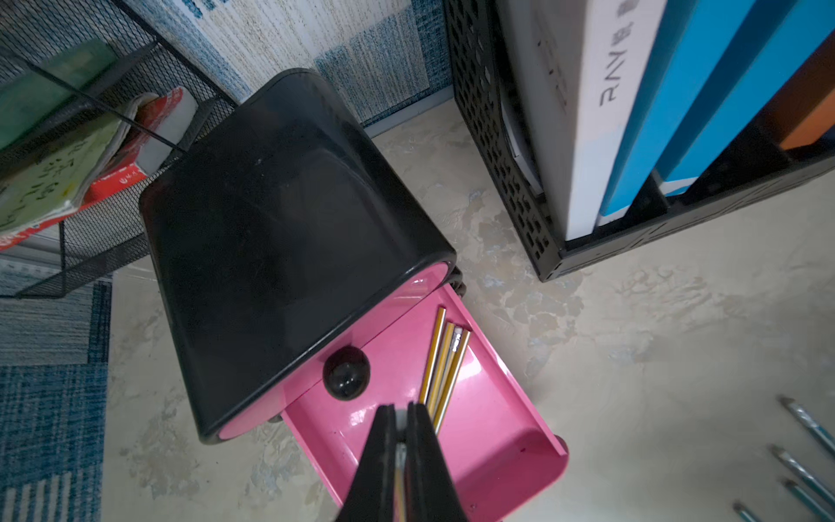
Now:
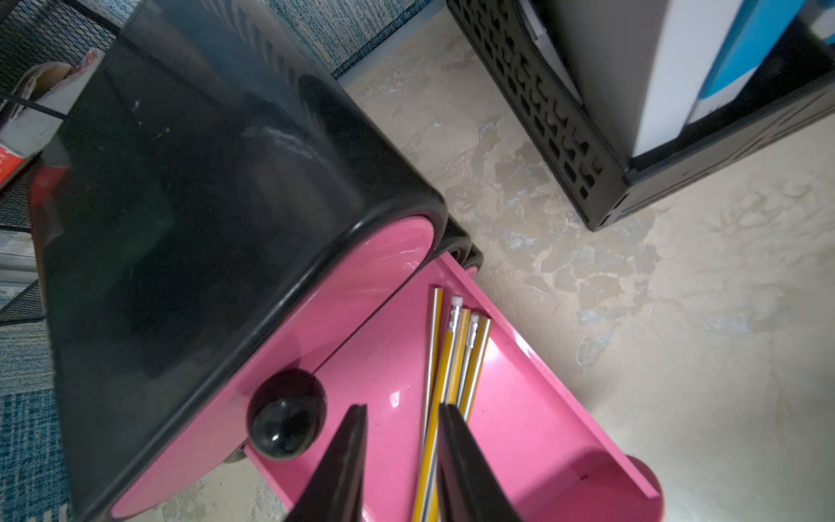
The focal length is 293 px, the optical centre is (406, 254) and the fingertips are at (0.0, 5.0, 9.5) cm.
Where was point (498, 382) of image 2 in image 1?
[471, 378]
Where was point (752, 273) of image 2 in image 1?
[636, 323]
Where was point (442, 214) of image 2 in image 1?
[454, 262]
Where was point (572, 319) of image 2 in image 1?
[524, 343]
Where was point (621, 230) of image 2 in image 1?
[560, 284]
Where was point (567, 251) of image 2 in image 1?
[524, 293]
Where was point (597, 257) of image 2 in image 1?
[543, 300]
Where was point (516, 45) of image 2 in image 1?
[502, 153]
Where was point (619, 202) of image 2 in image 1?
[557, 266]
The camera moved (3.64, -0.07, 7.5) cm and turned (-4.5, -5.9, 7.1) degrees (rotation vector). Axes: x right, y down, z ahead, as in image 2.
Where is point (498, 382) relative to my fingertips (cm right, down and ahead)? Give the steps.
In image 1: (471, 378)
Lens distortion: small
Without the rotation = (471, 378) rotated by (4.5, 5.9, -7.1) degrees = (515, 344)
Parallax in y = 344 - 382 = -38 px
Pixels from centre = 344 - 254 = 90 px
Depth = (focal length × move down - pixels from centre × move ahead) / parallax = (293 × (-0.07) - 90 × 7.5) / (-38) = (-20.51 - 675) / (-38) = -695.51 / (-38) = 18.3 cm
Right of the camera ≈ 5.8 cm
Down from the camera ≈ 7.5 cm
Offset = (right, down, depth) - fingertips = (5.8, 7.5, 18.3) - (0.0, 5.0, 9.5) = (5.8, 2.5, 8.8) cm
Between the fingers? no
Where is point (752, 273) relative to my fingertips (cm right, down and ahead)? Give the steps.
In image 1: (636, 323)
Lens distortion: small
Without the rotation = (636, 323) rotated by (4.5, 5.9, -7.1) degrees = (692, 271)
Parallax in x = 692 - 752 = -60 px
Pixels from centre = 692 - 406 = 286 px
Depth = (focal length × move right - pixels from centre × move ahead) / parallax = (293 × 3.64 - 286 × 7.5) / (-60) = (1066.52 - 2145) / (-60) = -1078.48 / (-60) = 18.0 cm
Right of the camera = (x - centre x) × depth / focal length = (752 - 406) × 18.0 / 293 = 21.3 cm
Down from the camera = (y - centre y) × depth / focal length = (273 - 254) × 18.0 / 293 = 1.2 cm
Offset = (right, down, depth) - fingertips = (21.3, 1.2, 18.0) - (0.0, 5.0, 9.5) = (21.3, -3.8, 8.5) cm
Between the fingers? no
